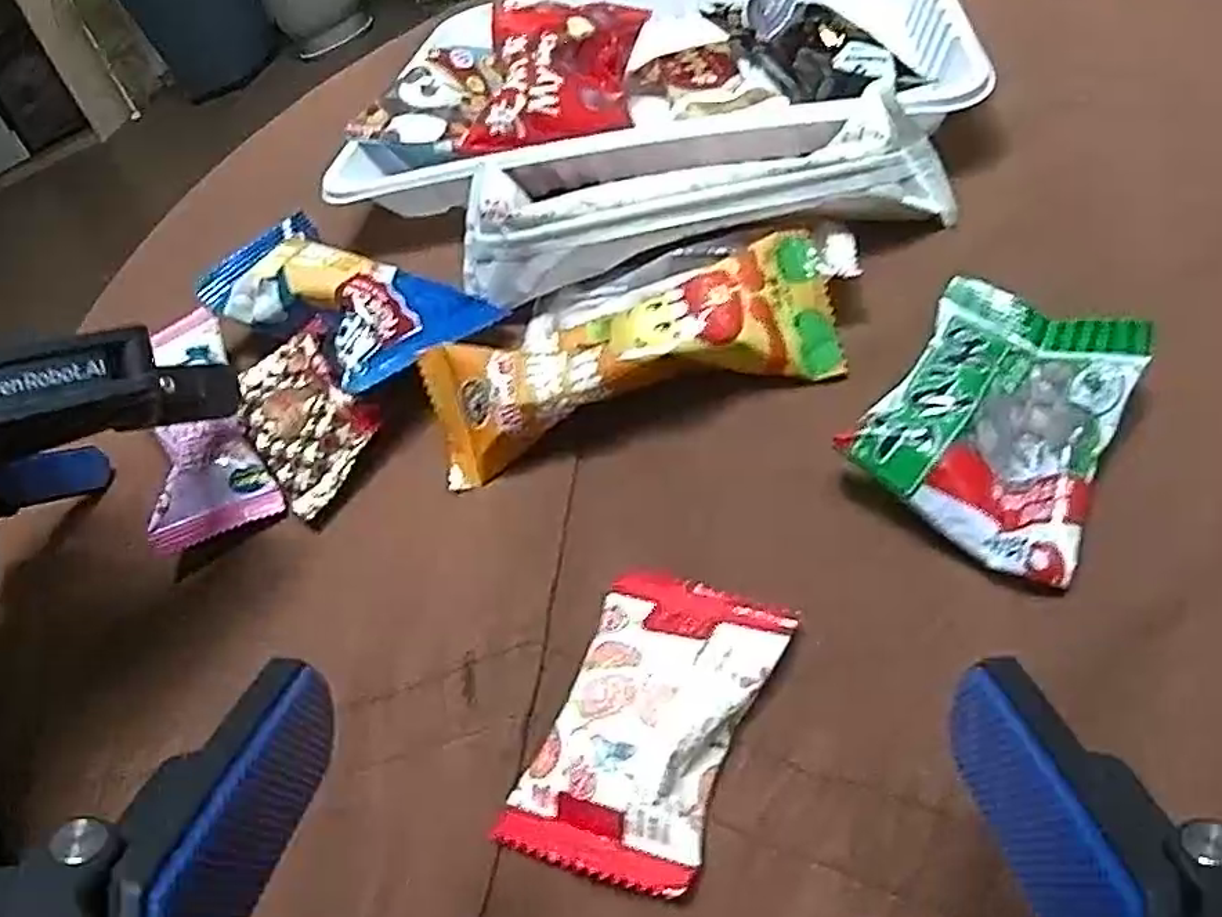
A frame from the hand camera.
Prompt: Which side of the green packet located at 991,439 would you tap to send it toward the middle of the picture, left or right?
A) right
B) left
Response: A

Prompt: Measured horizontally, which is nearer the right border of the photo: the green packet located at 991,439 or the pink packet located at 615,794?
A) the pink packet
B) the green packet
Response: B

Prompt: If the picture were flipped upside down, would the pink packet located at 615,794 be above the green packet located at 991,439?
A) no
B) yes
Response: B

